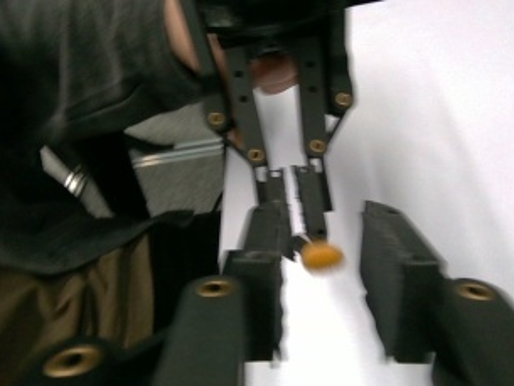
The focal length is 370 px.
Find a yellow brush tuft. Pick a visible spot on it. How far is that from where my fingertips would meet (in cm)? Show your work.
Where the fingertips would meet: pixel (315, 223), depth ≈ 11.2 cm
Yellow brush tuft: pixel (322, 257), depth ≈ 15.4 cm
Forward = object depth − fingertip depth = 15.4 − 11.2 = 4.2 cm
Right of the fingertips ≈ 0.7 cm
Down from the fingertips ≈ 1.7 cm
Distance = √(forward² + right² + down²) = √(4.2² + 0.7² + 1.7²) = 4.6 cm
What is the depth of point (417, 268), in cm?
7.0
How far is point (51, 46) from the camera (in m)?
0.278
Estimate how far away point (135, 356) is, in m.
0.060
